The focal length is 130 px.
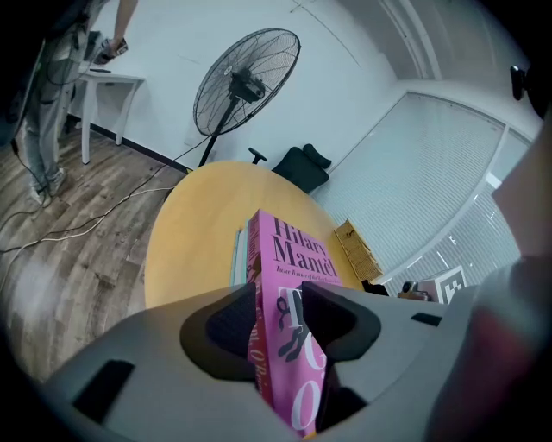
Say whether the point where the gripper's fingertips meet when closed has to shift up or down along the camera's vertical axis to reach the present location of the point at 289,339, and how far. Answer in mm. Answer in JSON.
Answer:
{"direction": "down", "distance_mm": 61}

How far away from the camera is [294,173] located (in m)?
1.26

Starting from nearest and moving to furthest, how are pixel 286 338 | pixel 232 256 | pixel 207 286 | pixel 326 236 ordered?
pixel 286 338
pixel 207 286
pixel 232 256
pixel 326 236

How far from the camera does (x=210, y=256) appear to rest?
0.497 ft

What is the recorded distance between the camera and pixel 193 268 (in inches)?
4.98

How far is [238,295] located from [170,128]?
63.94 inches

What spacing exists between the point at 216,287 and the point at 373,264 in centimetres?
53.6

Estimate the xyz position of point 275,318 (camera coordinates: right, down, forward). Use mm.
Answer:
(0, 78, 89)

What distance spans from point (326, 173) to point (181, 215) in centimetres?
134.5

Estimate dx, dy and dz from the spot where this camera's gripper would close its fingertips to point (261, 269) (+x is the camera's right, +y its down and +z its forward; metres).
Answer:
(-0.022, -0.006, 0.009)

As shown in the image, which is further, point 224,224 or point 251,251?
point 224,224

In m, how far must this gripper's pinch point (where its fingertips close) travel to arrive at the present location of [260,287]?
0.02

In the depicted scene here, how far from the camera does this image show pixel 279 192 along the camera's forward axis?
49.6cm

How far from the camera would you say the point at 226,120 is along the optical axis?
2.248 feet

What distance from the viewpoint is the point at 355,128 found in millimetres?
1043

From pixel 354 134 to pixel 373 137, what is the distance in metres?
0.20

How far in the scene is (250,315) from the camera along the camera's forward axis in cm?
8.6

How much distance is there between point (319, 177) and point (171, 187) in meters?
1.46

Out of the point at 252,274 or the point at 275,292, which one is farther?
the point at 252,274

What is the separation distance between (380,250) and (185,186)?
39.36 inches

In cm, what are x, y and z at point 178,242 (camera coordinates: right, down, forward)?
(-11.7, 2.6, 13.3)

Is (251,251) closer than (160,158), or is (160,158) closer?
(251,251)

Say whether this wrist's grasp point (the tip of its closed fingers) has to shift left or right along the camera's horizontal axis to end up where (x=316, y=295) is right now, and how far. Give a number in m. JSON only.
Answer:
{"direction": "right", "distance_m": 0.018}

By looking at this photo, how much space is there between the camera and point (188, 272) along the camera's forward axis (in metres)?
0.12

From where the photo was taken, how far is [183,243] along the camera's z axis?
0.449 feet

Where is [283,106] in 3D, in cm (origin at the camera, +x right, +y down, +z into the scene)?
(6.8, -106.6, 98.7)

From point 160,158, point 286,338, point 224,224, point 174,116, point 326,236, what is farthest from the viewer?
point 160,158
